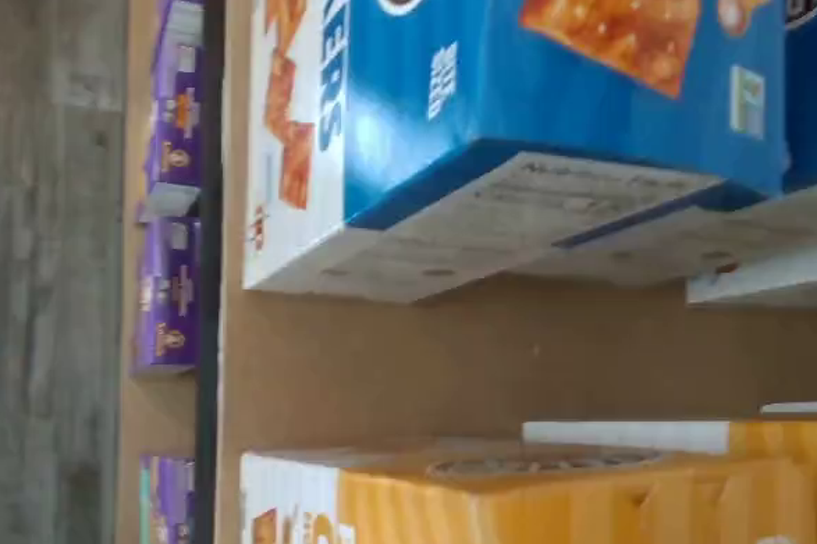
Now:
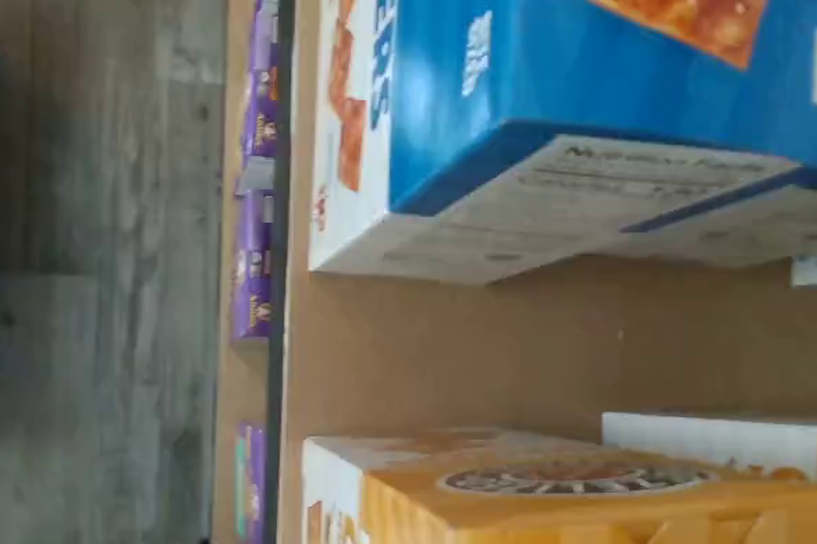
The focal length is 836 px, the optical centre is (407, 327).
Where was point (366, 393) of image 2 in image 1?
[301, 408]
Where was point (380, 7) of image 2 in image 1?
[328, 38]
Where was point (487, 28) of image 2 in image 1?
[454, 57]
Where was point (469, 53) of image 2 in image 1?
[434, 80]
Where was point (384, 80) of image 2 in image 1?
[336, 104]
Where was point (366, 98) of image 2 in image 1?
[314, 121]
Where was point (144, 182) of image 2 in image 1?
[39, 209]
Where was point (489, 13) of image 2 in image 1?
[455, 44]
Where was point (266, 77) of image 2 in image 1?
[172, 104]
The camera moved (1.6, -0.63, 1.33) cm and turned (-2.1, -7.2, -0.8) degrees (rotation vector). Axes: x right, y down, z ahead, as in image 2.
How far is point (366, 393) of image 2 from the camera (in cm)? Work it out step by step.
In image 1: (301, 408)
Lens distortion: small
Without the rotation = (301, 408) rotated by (2.1, 7.2, 0.8) degrees = (406, 376)
Disparity in x = 406 - 366 = 40 px
Pixels from centre = 406 - 407 = -1 px
Depth = (focal length * move right - pixels from centre * move ahead) / disparity = (836 * 1.6 - (-1) * 1.33) / 40 = (1337.6 - (-1.33)) / 40 = 1338.93 / 40 = 33.5 cm
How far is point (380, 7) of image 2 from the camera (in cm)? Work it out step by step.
In image 1: (328, 38)
Lens distortion: small
Without the rotation = (328, 38) rotated by (2.1, 7.2, 0.8) degrees = (437, 4)
Disparity in x = 437 - 380 = 57 px
Pixels from centre = 437 - 407 = 30 px
Depth = (focal length * move right - pixels from centre * move ahead) / disparity = (836 * 1.6 - 30 * 1.33) / 57 = (1337.6 - 39.9) / 57 = 1297.7 / 57 = 22.8 cm
